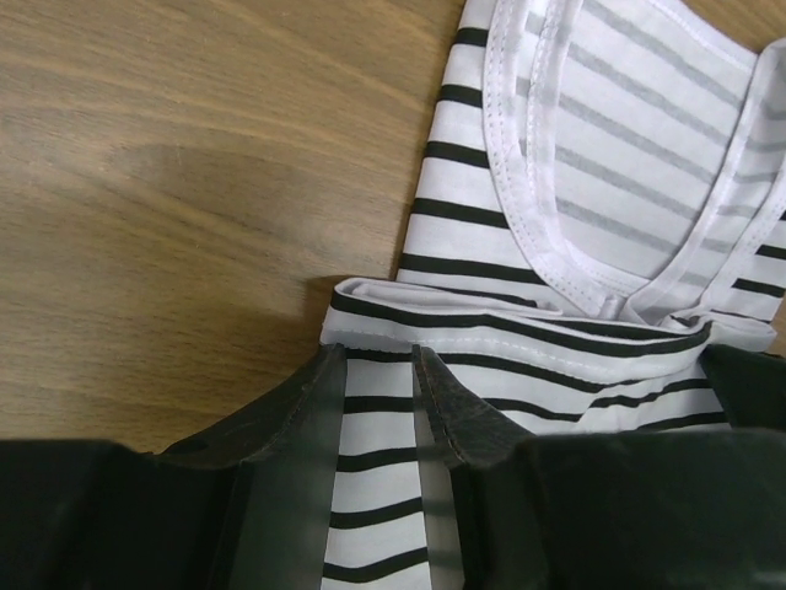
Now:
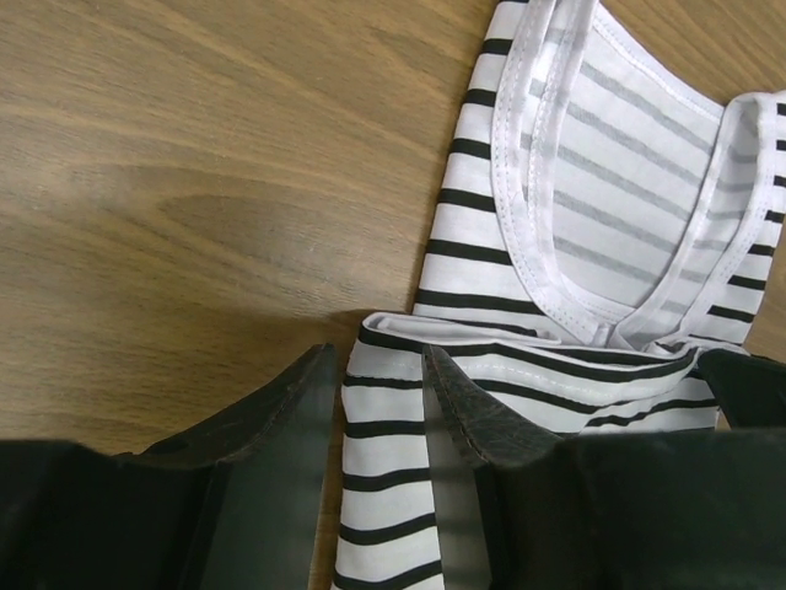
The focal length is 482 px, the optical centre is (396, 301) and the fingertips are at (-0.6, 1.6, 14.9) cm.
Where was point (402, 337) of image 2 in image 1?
[381, 304]
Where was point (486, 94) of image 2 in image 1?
[478, 32]
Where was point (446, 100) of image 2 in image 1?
[433, 41]
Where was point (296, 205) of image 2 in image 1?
[262, 158]
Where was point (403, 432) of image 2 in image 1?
[386, 408]
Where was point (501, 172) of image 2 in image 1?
[495, 122]
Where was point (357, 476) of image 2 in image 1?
[340, 455]
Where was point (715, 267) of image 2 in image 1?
[742, 235]
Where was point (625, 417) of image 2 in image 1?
[635, 397]
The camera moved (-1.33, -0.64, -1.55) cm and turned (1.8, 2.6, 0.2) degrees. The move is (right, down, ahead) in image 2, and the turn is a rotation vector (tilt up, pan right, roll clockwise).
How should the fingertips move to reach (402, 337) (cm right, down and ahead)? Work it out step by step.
Same point in image 1: (381, 304)
Lens distortion: small
Without the rotation = (381, 304) rotated by (-1.8, -2.6, -0.2) degrees = (359, 319)
Disparity in x = 359 − 402 = -43 px
Pixels from centre = 359 − 396 = -37 px
Depth = (focal length × move right − pixels from centre × move ahead) ÷ disparity = (482 × (-1.33) − (-37) × (-1.55)) ÷ (-43) = (-641.06 − 57.35) ÷ (-43) = -698.41 ÷ (-43) = 16.2 cm
Right of the camera = (x − centre x) × depth ÷ focal length = (402 − 396) × 16.2 ÷ 482 = 0.2 cm
Down from the camera = (y − centre y) × depth ÷ focal length = (337 − 301) × 16.2 ÷ 482 = 1.2 cm
Offset = (right, down, depth) − fingertips = (0.2, 1.2, 16.2) − (-0.6, 1.6, 14.9) = (0.8, -0.4, 1.3) cm
Between the fingers? maybe
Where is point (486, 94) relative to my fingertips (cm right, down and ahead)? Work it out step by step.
Same point in image 1: (478, 32)
Lens distortion: small
Without the rotation = (478, 32) rotated by (-1.8, -2.6, -0.2) degrees = (454, 53)
Disparity in y = 53 − 94 = -41 px
Pixels from centre = 53 − 301 = -248 px
Depth = (focal length × move down − pixels from centre × move ahead) ÷ disparity = (482 × (-0.64) − (-248) × (-1.55)) ÷ (-41) = (-308.48 − 384.4) ÷ (-41) = -692.88 ÷ (-41) = 16.9 cm
Right of the camera = (x − centre x) × depth ÷ focal length = (486 − 396) × 16.9 ÷ 482 = 3.2 cm
Down from the camera = (y − centre y) × depth ÷ focal length = (94 − 301) × 16.9 ÷ 482 = -7.3 cm
Offset = (right, down, depth) − fingertips = (3.2, -7.3, 16.9) − (-0.6, 1.6, 14.9) = (3.8, -8.9, 2.0) cm
Between the fingers? no
